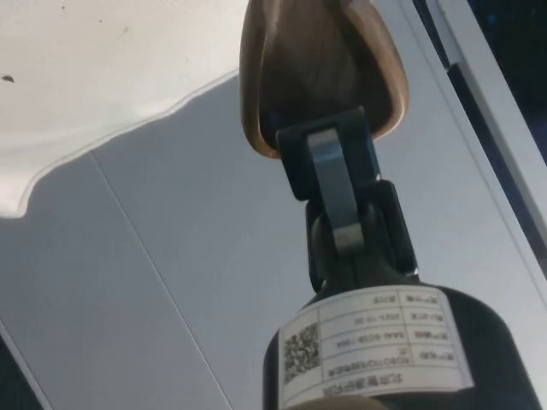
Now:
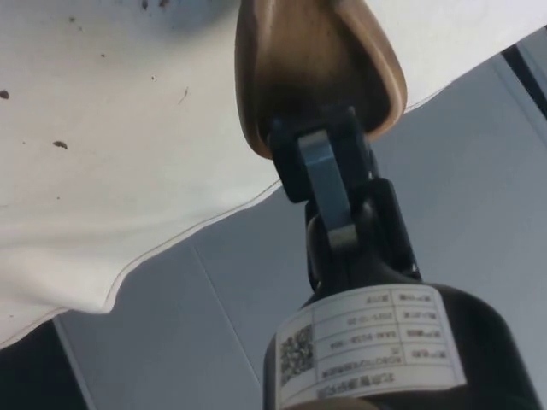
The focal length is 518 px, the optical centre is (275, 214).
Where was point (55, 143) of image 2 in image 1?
[3, 78]
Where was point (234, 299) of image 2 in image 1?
[132, 194]
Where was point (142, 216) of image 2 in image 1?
[63, 130]
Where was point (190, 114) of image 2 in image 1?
[125, 45]
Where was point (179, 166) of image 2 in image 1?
[106, 87]
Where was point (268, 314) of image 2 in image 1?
[166, 208]
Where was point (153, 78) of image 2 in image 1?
[101, 20]
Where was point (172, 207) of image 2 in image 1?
[91, 120]
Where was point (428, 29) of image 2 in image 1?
out of view
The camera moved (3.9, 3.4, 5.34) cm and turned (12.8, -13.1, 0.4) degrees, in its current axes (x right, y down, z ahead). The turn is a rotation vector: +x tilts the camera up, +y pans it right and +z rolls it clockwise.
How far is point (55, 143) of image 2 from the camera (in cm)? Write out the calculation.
Same point in image 1: (3, 78)
Lens distortion: small
With the camera's turn undone = (3, 78) rotated by (-12.8, 13.1, -0.4) degrees = (146, 205)
Shift in x = 146 - 55 = 91 px
Pixels from centre = 146 - 275 = -129 px
Depth = (focal length * move right - pixels from centre * move ahead) / shift = (518 * 3.9 - (-129) * 5.34) / 91 = (2020.2 - (-688.86)) / 91 = 2709.06 / 91 = 29.8 cm
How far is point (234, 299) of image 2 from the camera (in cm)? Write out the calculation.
Same point in image 1: (132, 194)
Lens distortion: small
With the camera's turn undone = (132, 194) rotated by (-12.8, 13.1, -0.4) degrees = (253, 311)
Shift in x = 253 - 234 = 19 px
Pixels from centre = 253 - 275 = -22 px
Depth = (focal length * move right - pixels from centre * move ahead) / shift = (518 * 3.9 - (-22) * 5.34) / 19 = (2020.2 - (-117.48)) / 19 = 2137.68 / 19 = 112.5 cm
